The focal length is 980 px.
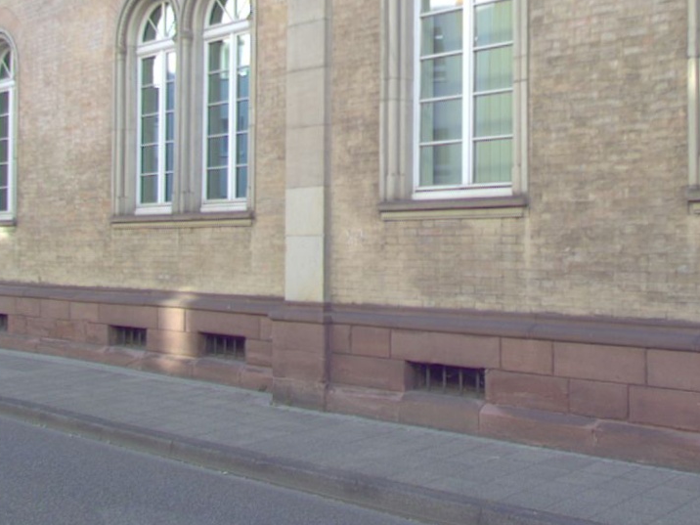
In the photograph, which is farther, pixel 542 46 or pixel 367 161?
pixel 367 161

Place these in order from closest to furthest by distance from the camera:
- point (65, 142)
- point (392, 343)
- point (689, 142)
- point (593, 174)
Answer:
1. point (689, 142)
2. point (593, 174)
3. point (392, 343)
4. point (65, 142)

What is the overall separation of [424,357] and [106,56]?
257 inches

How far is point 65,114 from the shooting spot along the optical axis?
13.0 metres

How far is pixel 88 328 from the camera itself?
40.6 ft

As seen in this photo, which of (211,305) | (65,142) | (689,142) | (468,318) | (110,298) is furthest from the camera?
(65,142)

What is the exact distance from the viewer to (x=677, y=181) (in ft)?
21.2

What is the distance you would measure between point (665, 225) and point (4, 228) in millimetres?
10395

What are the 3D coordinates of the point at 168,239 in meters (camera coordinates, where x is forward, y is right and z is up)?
(11.25, -2.07, 0.26)

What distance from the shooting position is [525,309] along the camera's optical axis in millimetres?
7353

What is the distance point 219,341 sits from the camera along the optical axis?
35.6 ft

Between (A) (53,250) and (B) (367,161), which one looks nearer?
(B) (367,161)

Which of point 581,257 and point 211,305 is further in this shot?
point 211,305

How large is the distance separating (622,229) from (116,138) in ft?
23.7

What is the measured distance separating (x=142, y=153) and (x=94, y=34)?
1.66 meters

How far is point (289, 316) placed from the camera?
8.96 m

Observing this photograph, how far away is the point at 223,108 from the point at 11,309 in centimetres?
470

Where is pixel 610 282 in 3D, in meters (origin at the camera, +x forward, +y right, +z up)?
(6.83, 1.84, -0.13)

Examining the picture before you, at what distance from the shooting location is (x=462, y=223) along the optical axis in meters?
7.74

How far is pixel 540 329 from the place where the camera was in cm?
718

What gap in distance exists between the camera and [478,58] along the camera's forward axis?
8035 millimetres

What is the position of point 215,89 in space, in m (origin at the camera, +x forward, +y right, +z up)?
(11.30, -1.56, 1.95)

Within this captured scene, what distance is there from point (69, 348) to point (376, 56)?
6.37 metres
